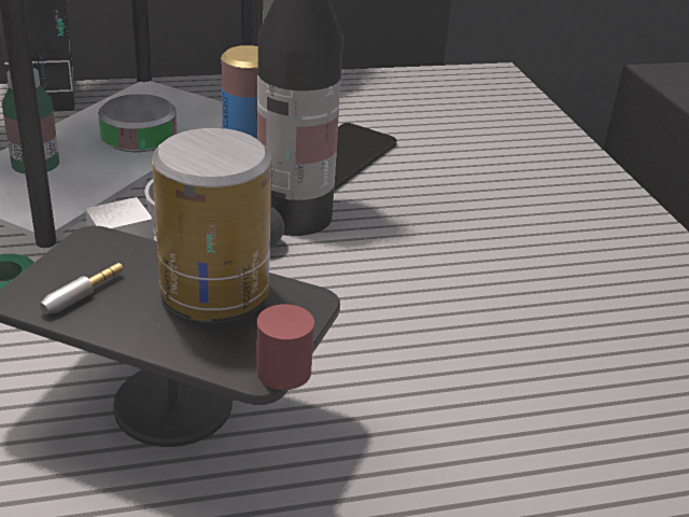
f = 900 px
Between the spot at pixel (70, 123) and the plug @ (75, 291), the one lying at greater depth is the spot at pixel (70, 123).
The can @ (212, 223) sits 21.5 inches from the camera.
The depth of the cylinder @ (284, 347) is 20.7 inches.
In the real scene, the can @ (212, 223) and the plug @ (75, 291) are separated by 4.6 inches, point to point.
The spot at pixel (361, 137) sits 41.1 inches from the camera.
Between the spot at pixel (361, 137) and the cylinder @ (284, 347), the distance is 21.8 inches.
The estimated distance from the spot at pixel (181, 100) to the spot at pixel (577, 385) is 24.3 inches.
